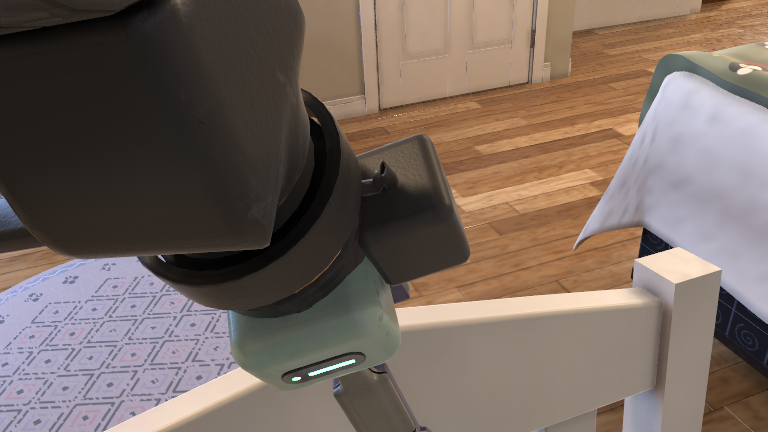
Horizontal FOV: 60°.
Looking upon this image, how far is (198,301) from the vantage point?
0.126 metres

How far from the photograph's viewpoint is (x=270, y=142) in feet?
0.329

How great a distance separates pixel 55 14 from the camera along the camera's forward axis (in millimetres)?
63

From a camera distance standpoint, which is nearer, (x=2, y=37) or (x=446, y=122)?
(x=2, y=37)

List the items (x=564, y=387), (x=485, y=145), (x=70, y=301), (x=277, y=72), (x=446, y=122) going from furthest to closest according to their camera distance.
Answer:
(x=446, y=122), (x=485, y=145), (x=70, y=301), (x=564, y=387), (x=277, y=72)

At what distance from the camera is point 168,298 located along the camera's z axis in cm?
195.0

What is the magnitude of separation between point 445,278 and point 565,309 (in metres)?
1.649

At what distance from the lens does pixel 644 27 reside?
4.218 meters

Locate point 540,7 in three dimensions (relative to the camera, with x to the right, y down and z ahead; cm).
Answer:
(75.3, -100.3, 320.8)

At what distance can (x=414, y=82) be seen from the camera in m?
3.162

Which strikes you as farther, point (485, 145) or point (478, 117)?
point (478, 117)

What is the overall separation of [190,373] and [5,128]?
169.4 centimetres

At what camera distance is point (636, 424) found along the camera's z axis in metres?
0.418

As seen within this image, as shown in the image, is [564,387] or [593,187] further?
[593,187]

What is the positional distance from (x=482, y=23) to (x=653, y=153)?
73.89 inches

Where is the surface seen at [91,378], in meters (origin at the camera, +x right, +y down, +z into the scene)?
(-0.734, 0.408, 1.674)

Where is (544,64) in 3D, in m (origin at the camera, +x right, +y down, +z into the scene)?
(0.812, -0.767, 3.375)

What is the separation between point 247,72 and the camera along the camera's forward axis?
0.310ft

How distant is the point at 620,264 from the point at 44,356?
1640 millimetres

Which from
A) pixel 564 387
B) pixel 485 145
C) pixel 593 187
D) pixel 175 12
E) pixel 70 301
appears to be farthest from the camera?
pixel 485 145

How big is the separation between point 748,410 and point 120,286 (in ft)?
5.608

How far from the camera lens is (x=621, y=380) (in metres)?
0.377

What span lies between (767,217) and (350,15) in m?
2.074
